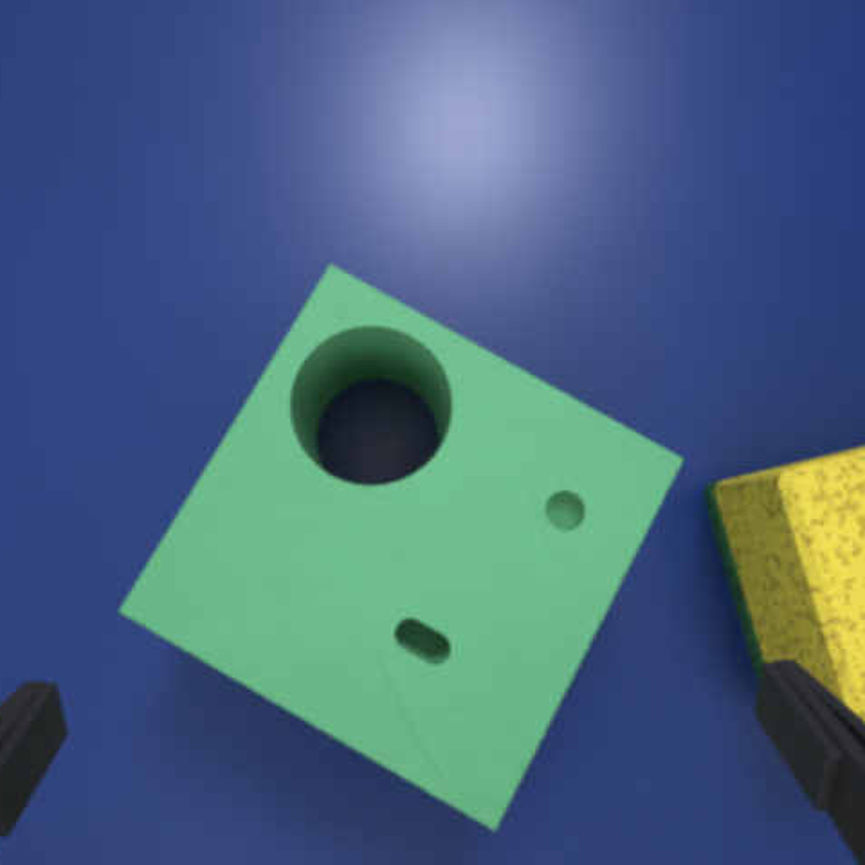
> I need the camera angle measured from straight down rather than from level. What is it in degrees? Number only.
9
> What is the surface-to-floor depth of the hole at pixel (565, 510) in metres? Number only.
0.004
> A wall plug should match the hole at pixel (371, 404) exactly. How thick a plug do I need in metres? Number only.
0.031
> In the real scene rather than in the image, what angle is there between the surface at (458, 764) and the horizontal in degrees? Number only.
0
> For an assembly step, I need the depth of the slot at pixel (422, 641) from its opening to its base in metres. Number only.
0.009
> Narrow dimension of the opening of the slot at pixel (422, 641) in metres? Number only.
0.006
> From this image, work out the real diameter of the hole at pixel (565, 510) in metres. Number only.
0.008
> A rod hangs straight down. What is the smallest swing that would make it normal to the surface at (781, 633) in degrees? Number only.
90
